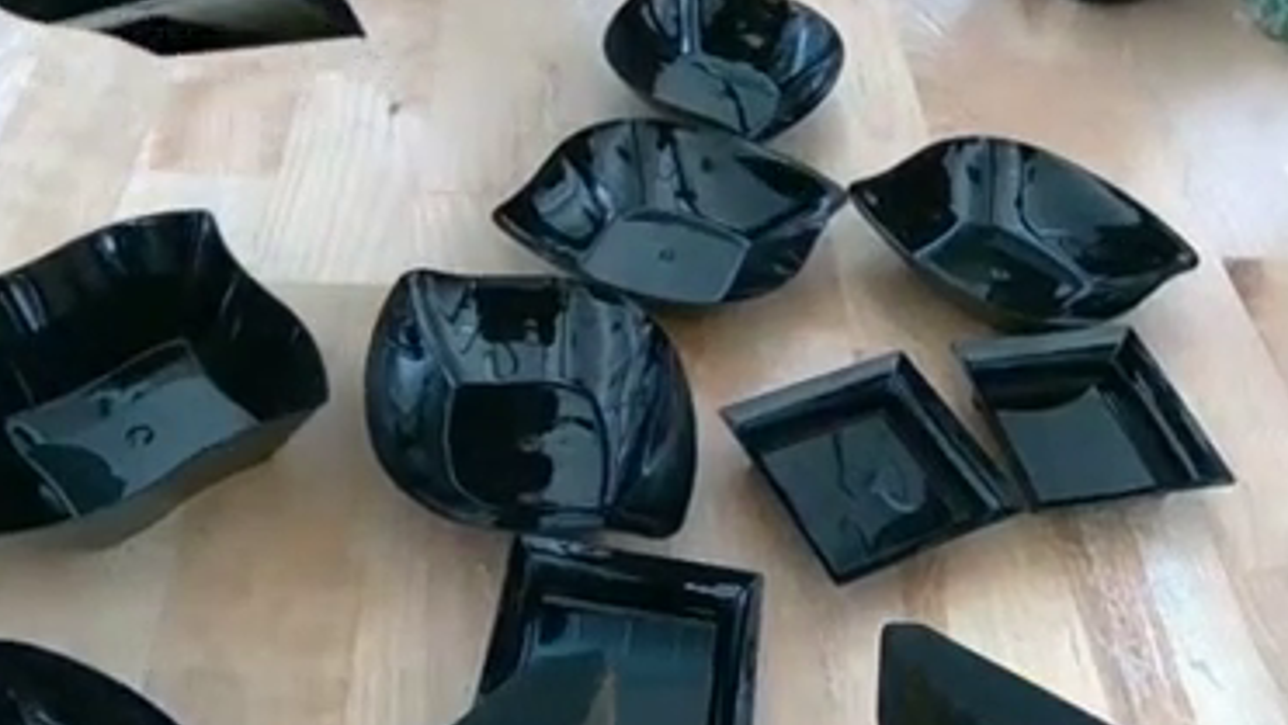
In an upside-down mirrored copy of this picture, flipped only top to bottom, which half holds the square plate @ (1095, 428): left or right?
right
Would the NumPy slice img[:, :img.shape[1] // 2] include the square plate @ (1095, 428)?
no
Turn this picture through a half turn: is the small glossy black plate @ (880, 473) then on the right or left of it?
left
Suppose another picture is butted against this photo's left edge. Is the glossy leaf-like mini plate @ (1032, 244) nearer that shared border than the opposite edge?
no
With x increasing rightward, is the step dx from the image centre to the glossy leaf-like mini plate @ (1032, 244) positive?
yes
